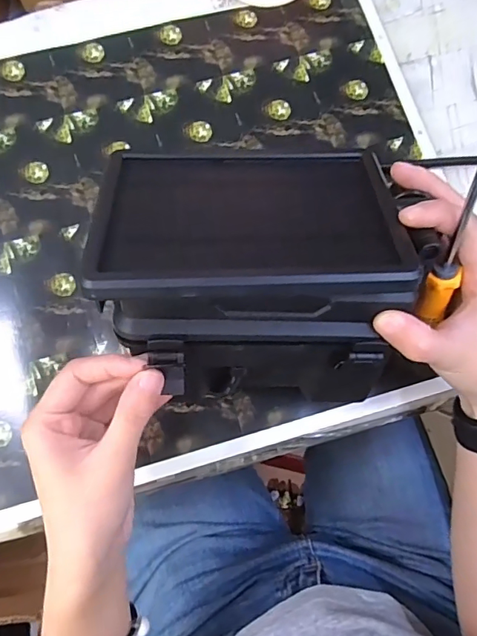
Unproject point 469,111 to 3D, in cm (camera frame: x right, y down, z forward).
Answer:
(20.6, -18.5, 43.3)

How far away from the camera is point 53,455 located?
0.262m

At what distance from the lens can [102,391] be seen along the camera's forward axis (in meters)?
0.286

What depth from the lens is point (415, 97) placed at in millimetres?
438

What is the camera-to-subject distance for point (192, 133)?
0.426 meters

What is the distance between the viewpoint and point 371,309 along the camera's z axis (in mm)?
269

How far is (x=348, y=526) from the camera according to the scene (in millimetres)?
514

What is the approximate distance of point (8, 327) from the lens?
38.9 cm

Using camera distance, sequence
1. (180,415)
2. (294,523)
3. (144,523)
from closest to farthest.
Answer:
(180,415) → (144,523) → (294,523)

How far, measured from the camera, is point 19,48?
17.36 inches

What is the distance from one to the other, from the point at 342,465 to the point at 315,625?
18.7cm

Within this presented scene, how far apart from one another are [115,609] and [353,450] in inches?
12.75

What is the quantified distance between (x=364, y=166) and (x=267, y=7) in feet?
0.864

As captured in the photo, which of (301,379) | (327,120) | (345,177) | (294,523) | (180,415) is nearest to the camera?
(345,177)

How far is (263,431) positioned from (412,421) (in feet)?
0.836

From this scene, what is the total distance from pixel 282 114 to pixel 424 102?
0.421 ft

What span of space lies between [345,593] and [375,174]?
0.354 meters

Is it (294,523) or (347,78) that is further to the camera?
(294,523)

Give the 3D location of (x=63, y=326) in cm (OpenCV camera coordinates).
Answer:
(-14.2, 0.7, 39.1)

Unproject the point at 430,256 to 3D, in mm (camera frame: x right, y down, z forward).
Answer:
(101, -32, 256)

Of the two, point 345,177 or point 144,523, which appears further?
point 144,523

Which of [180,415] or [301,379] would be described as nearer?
[301,379]

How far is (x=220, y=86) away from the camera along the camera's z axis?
0.436m
